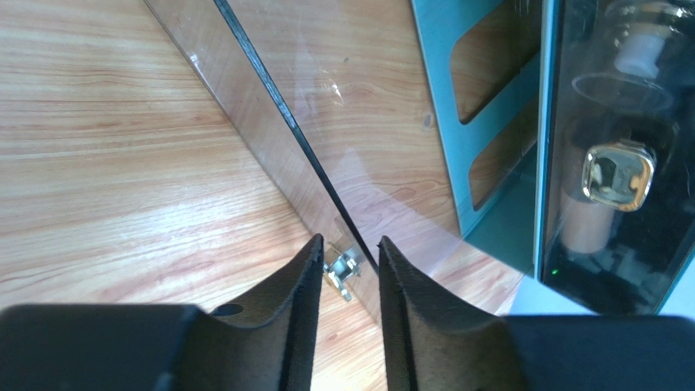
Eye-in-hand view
**Question:** What distance is there between the surface at (x=52, y=340) and the gold-capped bottle near (x=588, y=226)? No need to be exact.
**Answer:** 263 millimeters

**Question:** distance from camera to the gold-capped bottle near (x=588, y=226)? No need to be exact.
**Answer:** 224 millimeters

**Question:** Could you check which is nearer to the camera, the surface at (x=52, y=340) or the surface at (x=412, y=313)?
**Answer:** The surface at (x=52, y=340)

**Question:** What's the range from the camera to the surface at (x=311, y=83)? No need to be exact.
**Answer:** 182 millimeters

**Question:** i need the depth for the surface at (x=498, y=110)
No need to be exact.
**Answer:** 304 millimeters

